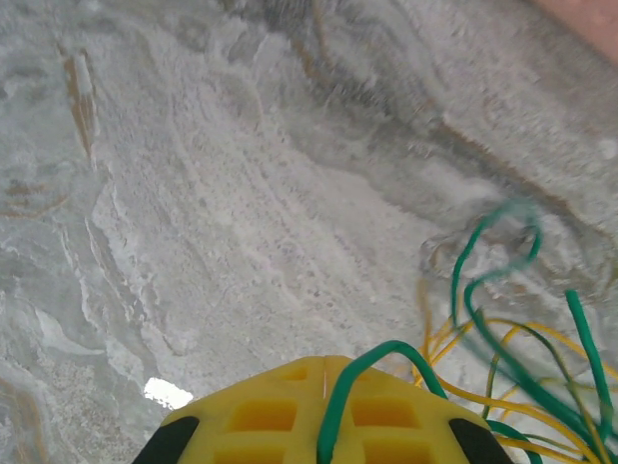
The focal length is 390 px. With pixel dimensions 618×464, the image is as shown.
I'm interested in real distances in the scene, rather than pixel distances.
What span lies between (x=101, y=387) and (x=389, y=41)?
0.722 feet

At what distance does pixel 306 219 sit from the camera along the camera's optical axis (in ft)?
0.627

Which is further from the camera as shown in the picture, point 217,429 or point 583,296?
point 583,296

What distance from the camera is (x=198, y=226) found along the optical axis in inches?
7.51

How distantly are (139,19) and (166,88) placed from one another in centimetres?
3.7

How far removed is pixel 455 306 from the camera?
0.191 meters

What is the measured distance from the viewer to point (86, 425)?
189mm

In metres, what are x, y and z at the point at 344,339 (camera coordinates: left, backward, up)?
(-0.018, -0.191, -0.052)

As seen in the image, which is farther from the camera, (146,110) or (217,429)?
(146,110)

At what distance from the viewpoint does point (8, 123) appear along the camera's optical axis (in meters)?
0.191

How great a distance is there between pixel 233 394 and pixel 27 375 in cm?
17.3

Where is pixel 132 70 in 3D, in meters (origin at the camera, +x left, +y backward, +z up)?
(0.086, -0.192, 0.079)

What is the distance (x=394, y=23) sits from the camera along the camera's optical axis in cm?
19.3

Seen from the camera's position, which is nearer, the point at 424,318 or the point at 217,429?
the point at 217,429

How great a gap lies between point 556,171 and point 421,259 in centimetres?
8.2

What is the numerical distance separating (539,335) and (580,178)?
0.081 meters

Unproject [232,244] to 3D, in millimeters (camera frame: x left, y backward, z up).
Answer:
(37, -191, -6)

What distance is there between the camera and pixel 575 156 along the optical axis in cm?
19.2

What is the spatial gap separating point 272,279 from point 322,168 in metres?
0.059

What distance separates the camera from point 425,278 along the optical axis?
191mm

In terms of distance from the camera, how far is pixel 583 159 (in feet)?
0.631
